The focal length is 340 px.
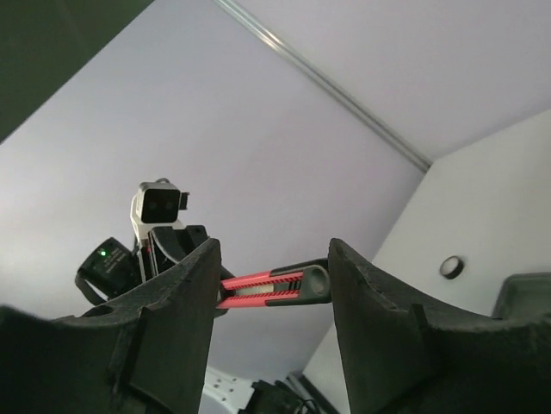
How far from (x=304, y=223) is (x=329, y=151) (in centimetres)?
23.2

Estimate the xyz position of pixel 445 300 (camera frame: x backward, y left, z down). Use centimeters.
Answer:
(-54.8, -27.5, 15.3)

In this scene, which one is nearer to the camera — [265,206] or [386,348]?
[386,348]

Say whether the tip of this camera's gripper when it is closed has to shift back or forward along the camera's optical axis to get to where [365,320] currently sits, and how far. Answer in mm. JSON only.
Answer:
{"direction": "back", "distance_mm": 60}

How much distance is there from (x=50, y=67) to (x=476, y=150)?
72.06 inches

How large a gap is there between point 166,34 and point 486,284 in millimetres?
968

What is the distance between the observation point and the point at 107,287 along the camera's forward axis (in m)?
0.377

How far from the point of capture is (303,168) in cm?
97.4

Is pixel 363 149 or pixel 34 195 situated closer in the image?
pixel 34 195

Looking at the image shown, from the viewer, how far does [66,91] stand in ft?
2.791

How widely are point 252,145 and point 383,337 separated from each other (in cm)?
90.4

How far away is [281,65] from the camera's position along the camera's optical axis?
3.299 feet

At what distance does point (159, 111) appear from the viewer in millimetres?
902

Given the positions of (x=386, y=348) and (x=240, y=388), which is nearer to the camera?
(x=386, y=348)

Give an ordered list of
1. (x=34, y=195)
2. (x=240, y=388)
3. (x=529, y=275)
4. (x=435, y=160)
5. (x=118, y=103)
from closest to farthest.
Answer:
(x=529, y=275) → (x=240, y=388) → (x=34, y=195) → (x=118, y=103) → (x=435, y=160)

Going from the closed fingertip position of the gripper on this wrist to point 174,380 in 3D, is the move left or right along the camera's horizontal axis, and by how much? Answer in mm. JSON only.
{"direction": "left", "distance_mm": 23}

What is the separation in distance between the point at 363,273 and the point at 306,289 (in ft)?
0.284

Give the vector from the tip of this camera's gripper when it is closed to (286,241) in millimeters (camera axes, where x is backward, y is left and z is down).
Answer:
(-781, -25, 79)

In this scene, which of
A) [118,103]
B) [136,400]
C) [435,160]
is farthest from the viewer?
[435,160]

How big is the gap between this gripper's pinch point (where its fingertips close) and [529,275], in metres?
0.417

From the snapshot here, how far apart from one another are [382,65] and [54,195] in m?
0.871

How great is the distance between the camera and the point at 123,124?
0.875m

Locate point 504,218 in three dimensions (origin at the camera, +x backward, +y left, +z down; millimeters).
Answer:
(-554, -377, 19)

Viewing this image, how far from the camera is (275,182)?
0.949m

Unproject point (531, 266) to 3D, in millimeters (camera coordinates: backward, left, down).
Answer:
(-445, -340, 80)

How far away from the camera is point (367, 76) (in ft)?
2.981

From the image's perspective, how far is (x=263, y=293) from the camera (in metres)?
0.224
